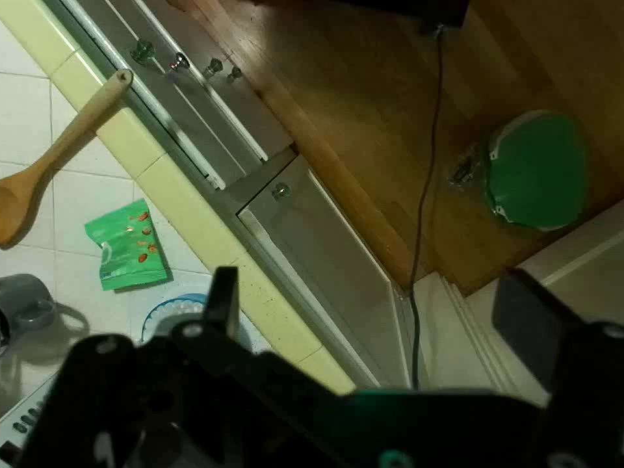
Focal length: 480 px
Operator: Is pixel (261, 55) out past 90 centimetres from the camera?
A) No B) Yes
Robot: B
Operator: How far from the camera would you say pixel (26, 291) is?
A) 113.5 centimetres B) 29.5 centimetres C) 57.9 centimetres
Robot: C
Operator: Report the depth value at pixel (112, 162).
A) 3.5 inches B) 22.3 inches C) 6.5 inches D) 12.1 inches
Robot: B
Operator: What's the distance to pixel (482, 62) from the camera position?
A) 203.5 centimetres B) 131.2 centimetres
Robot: B
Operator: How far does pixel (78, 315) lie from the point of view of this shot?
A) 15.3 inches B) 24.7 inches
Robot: B
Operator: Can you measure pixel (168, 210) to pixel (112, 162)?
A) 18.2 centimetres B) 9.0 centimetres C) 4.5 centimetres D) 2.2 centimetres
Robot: B
